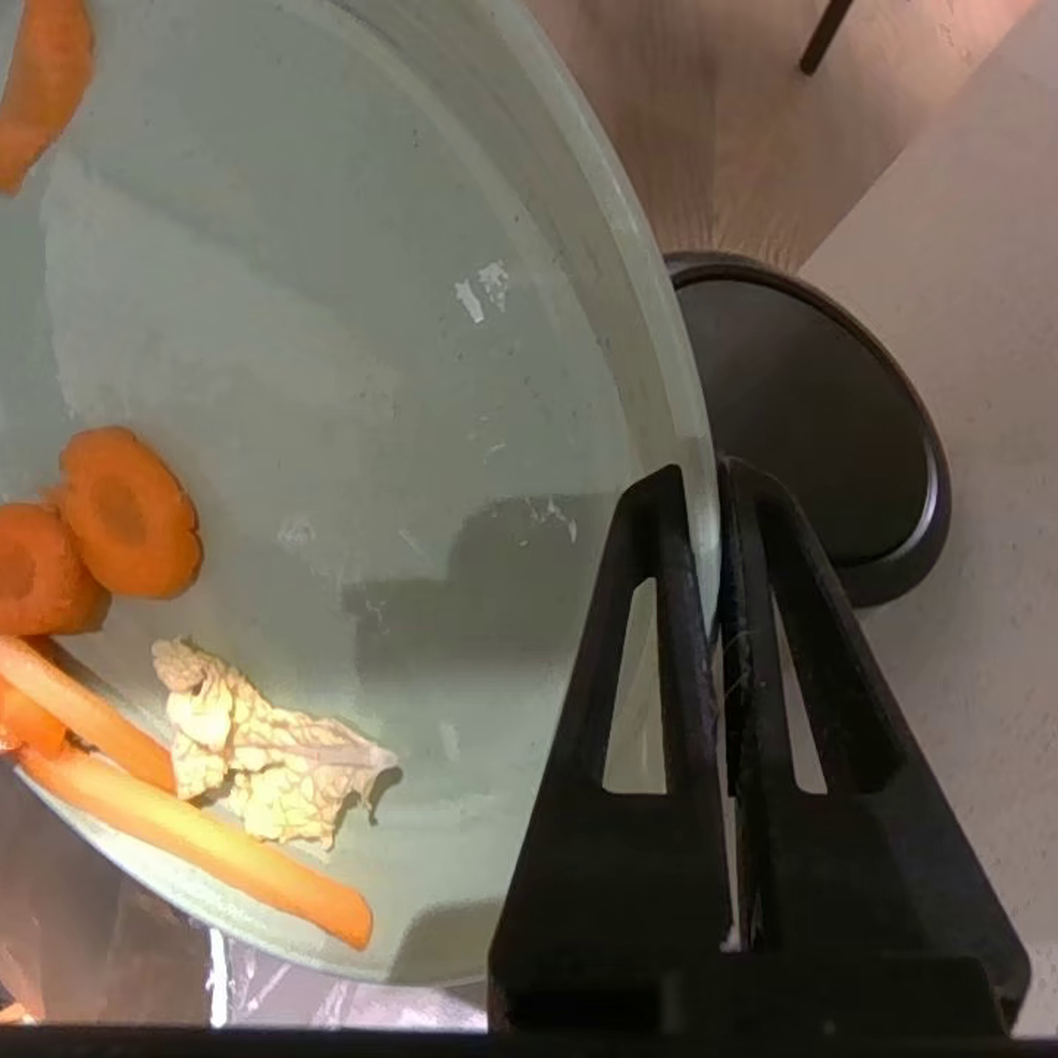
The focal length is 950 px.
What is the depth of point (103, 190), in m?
0.17
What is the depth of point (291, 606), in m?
0.19
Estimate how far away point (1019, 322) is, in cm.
53.0
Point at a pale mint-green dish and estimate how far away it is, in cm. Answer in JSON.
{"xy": [313, 269], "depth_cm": 16.0}
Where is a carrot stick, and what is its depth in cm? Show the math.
Pixel: (125, 803)
Endpoints: (21, 750), (372, 925)
Span in the image = √((372 - 21)² + (925 - 750)²) = 392 px
Real span ≈ 8.1 cm
Distance = focal length · real span / span in the image = 950 · 8.1 / 392 = 19.6 cm
